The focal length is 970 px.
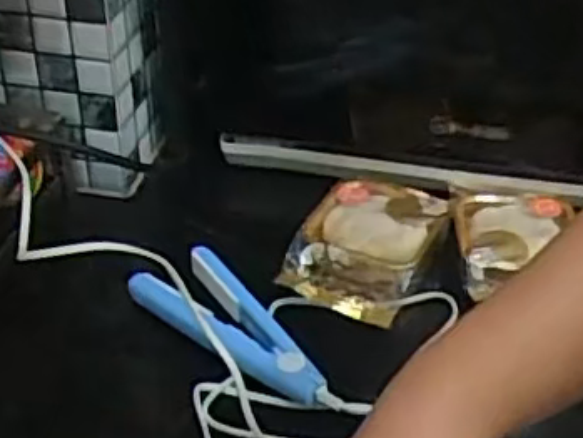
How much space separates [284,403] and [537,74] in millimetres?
574

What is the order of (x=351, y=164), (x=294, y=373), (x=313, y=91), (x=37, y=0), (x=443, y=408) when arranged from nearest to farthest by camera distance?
(x=443, y=408) → (x=294, y=373) → (x=37, y=0) → (x=351, y=164) → (x=313, y=91)

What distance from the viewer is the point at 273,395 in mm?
602

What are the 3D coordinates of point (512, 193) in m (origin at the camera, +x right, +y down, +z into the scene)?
(0.169, -0.020, 0.733)

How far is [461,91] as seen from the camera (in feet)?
3.353

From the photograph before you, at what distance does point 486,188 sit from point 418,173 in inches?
2.23

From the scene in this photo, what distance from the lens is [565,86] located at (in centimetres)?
104.0

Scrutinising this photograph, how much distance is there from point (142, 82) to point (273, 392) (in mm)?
300

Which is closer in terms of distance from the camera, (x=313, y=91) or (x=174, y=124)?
(x=174, y=124)

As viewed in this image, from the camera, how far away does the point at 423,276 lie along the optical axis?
0.678 metres

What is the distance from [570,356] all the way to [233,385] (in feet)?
0.982

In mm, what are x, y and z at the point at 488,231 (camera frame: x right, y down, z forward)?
(143, 9, 697)

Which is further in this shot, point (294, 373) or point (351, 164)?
point (351, 164)

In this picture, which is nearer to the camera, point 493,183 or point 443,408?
point 443,408

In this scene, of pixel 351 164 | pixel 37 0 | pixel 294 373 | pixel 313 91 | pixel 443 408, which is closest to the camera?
pixel 443 408

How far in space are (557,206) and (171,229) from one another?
0.977ft

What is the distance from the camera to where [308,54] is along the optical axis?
3.167ft

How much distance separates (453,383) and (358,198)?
1.261ft

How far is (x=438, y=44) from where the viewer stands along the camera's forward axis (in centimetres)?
98.5

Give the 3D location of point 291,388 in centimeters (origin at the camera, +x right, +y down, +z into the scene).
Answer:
(0.0, 10.3, 59.9)

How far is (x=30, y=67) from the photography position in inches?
29.17

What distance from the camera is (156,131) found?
80.5 centimetres

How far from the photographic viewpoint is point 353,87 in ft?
3.260
